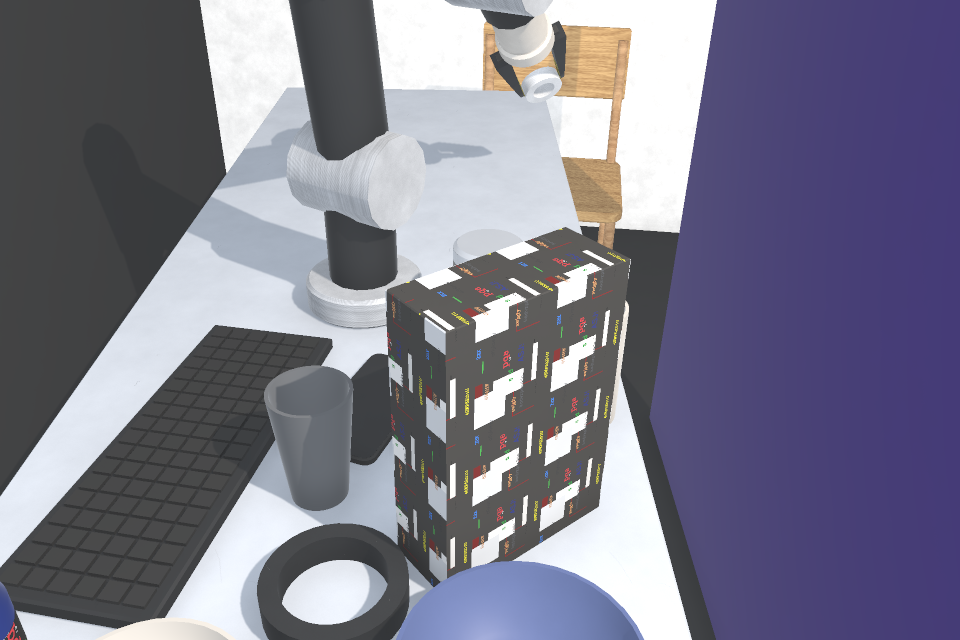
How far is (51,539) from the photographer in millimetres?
592

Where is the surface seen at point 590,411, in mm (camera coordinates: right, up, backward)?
(80, -66, -584)

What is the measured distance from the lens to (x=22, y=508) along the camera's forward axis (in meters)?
0.641

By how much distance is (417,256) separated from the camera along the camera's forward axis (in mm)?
1026

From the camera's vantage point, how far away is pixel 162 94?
1.400 metres

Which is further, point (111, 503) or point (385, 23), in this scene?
point (385, 23)

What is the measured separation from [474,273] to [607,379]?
13.7cm

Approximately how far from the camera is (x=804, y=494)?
1.161m

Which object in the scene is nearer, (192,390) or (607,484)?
(607,484)

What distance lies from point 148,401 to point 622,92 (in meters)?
1.920

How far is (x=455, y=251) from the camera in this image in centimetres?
80.4

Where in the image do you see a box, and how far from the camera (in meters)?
(502, 398), 0.511 meters

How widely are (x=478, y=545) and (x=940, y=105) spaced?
2.193ft

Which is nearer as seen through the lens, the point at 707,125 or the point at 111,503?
the point at 111,503

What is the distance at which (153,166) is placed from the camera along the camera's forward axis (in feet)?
4.473

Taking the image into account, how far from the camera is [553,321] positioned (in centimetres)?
51.1

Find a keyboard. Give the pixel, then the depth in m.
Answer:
(159, 486), 0.640 m

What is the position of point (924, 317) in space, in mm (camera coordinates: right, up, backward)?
(474, 3, -861)

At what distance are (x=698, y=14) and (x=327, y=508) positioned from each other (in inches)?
99.53
